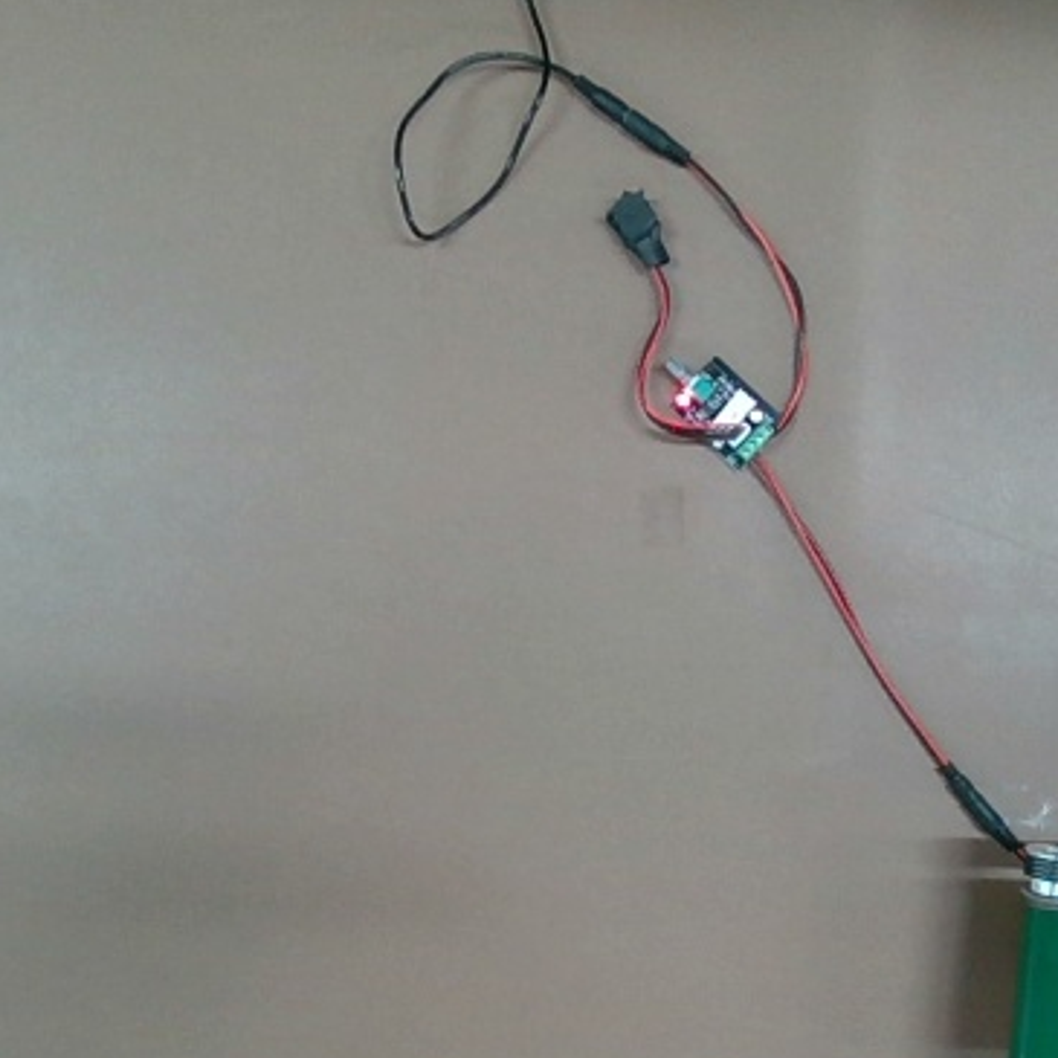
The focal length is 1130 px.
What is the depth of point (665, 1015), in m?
0.614
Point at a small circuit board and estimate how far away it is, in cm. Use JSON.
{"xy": [711, 401], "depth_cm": 57.3}
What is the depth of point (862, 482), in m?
0.588
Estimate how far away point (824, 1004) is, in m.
0.616
